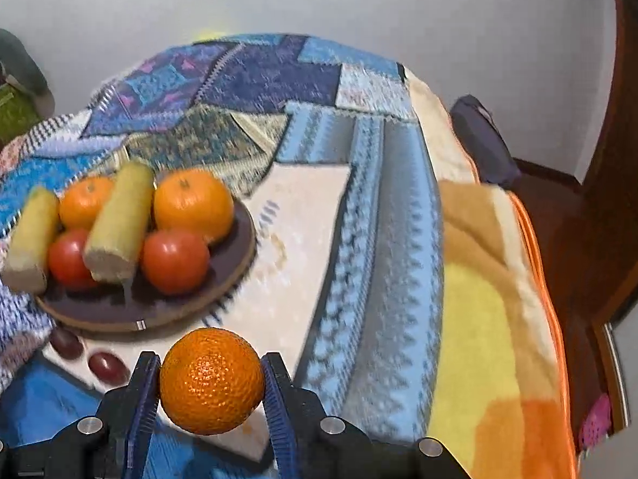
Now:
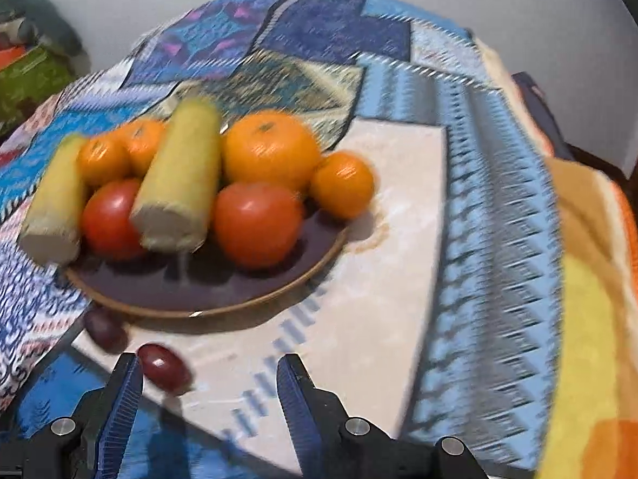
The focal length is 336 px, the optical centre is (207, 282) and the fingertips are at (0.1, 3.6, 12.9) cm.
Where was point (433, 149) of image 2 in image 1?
[338, 185]
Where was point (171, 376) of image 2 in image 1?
[114, 374]
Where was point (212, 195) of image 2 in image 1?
[142, 240]
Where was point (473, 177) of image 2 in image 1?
[367, 207]
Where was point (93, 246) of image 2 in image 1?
[56, 280]
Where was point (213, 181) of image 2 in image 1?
[144, 228]
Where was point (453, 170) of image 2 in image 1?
[351, 202]
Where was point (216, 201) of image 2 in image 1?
[144, 244]
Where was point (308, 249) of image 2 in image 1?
[217, 277]
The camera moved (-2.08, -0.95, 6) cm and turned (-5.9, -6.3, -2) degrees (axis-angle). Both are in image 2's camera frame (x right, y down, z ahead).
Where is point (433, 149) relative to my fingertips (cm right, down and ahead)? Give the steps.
Match in image 1: (338, 185)
Lens distortion: too large to triangulate
Depth ≈ 19.9 cm
Right of the camera ≈ 17.3 cm
Down from the camera ≈ -10.2 cm
From the fingertips = (right, down, depth) - fingertips = (17.3, -10.2, 19.9) - (0.1, 3.6, 12.9) = (17.2, -13.8, 7.0) cm
Would closing now pinch that exact spot? no
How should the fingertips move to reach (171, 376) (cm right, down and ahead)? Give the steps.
Match in image 1: (114, 374)
Lens distortion: small
Corrected for the turn = (114, 374) rotated by (5.9, 6.3, 2) degrees = (152, 333)
Disparity in y = 333 - 376 = -43 px
Pixels from centre = 333 - 282 = 51 px
Depth = (focal length × move down - pixels from centre × move ahead) / disparity = (336 × (-0.95) - 51 × 6) / (-43) = (-319.2 - 306) / (-43) = -625.2 / (-43) = 14.5 cm
Right of the camera ≈ -1.6 cm
Down from the camera ≈ 4.2 cm
From the fingertips = (right, down, depth) - fingertips = (-1.6, 4.2, 14.5) - (0.1, 3.6, 12.9) = (-1.7, 0.6, 1.6) cm
Would closing now pinch that exact spot? maybe
